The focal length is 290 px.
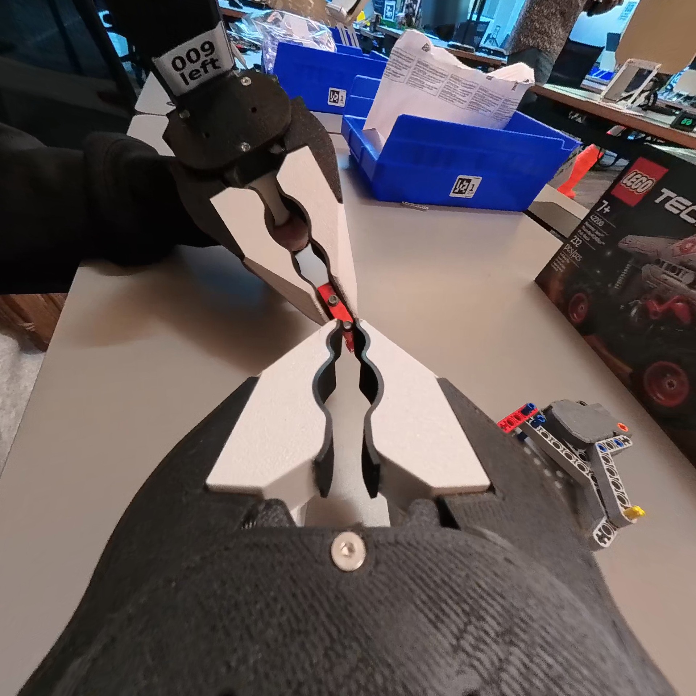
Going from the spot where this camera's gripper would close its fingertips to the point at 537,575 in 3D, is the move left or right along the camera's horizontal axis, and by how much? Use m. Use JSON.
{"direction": "right", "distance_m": 0.031}

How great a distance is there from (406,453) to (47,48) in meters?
1.273

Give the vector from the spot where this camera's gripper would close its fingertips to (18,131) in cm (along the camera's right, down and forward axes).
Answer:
(-24.8, -14.8, 6.7)

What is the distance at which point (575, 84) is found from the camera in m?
3.091

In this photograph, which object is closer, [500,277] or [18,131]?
[18,131]

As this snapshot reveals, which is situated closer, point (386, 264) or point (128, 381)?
point (128, 381)

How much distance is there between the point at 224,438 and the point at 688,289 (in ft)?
1.052

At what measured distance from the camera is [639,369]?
24.4cm

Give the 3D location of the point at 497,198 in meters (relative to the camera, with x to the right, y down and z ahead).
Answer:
(0.231, -0.232, 0.453)

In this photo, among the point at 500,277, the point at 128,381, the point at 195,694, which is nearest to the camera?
the point at 195,694

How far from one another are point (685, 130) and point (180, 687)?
6.598 ft

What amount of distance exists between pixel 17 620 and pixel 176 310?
0.175m

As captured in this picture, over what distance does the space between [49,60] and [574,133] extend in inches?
88.54

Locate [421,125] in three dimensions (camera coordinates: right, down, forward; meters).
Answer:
(0.087, -0.262, 0.345)

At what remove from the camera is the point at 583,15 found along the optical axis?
3.860 meters

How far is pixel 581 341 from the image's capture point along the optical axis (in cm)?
28.7

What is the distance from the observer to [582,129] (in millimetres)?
1573

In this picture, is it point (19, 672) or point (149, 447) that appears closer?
point (19, 672)

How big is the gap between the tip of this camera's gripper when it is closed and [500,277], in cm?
26.6

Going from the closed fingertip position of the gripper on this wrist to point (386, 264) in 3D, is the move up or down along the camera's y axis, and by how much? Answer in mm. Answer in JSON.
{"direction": "up", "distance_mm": 77}

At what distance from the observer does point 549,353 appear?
268 millimetres

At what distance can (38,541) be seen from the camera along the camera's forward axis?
5.05 inches

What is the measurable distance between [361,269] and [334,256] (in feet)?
0.495

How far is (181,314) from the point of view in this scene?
0.224 metres

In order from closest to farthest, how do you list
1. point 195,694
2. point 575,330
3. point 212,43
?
point 195,694
point 212,43
point 575,330

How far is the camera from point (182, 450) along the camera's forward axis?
2.79 inches

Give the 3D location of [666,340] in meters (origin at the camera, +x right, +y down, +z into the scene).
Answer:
(0.247, -0.006, 0.226)
